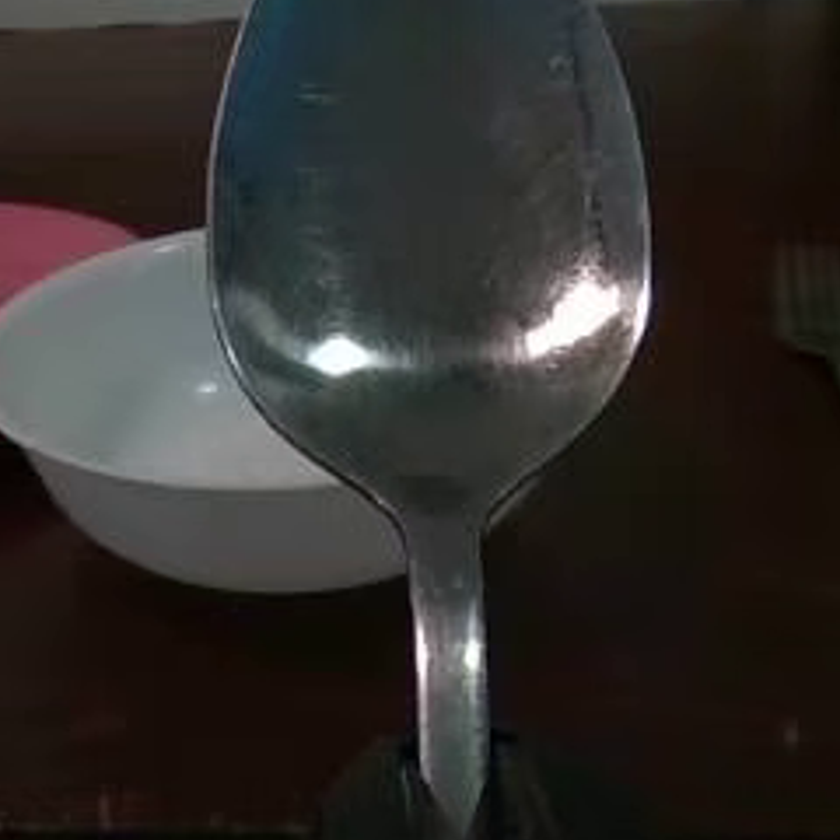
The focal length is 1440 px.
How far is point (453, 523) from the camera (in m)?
0.122
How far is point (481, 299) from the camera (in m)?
0.128
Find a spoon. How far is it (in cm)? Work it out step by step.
Location: (432, 197)
Edges: (222, 332), (642, 332)
Size in pixels = 642 - 222 = 420 px
Physical size ≈ 3.8 cm
Distance from the camera = focal length * physical size / size in pixels = 1440 * 3.8 / 420 = 13.0 cm
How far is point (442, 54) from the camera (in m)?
0.134
